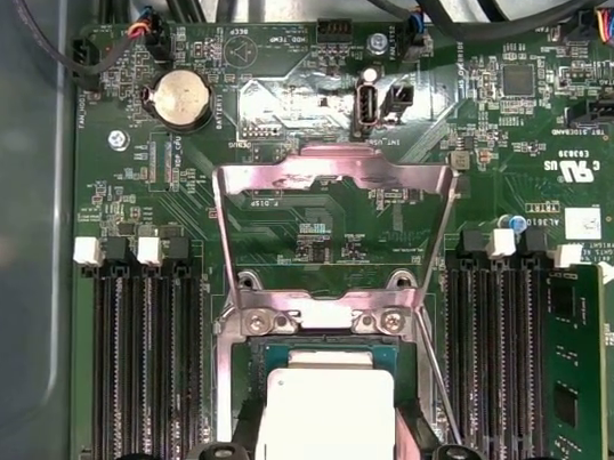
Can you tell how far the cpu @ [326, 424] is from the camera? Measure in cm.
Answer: About 14.8 centimeters.
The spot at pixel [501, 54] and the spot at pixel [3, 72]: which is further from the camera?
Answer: The spot at pixel [501, 54].
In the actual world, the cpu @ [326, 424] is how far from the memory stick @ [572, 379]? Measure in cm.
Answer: About 7.9 centimeters.
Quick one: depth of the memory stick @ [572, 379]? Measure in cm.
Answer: About 14.2 centimeters.
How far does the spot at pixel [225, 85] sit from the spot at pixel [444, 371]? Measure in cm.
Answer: About 12.9 centimeters.
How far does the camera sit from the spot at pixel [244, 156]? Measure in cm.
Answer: About 16.4 centimeters.
